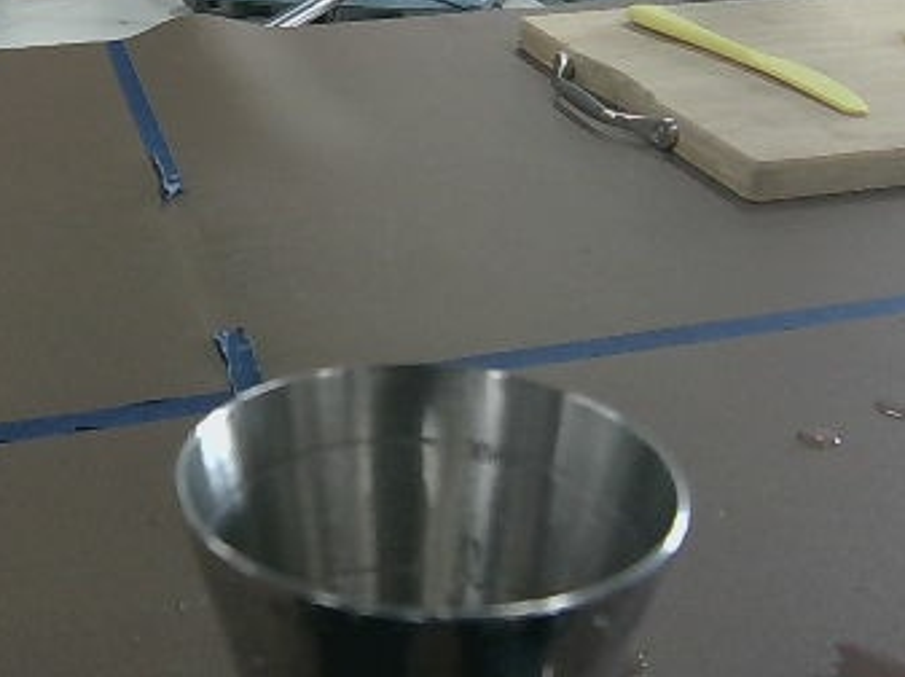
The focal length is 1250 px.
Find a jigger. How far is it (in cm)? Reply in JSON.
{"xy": [433, 544], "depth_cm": 19.7}
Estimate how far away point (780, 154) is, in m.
0.483
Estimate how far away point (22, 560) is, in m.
0.293
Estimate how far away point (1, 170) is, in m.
0.529
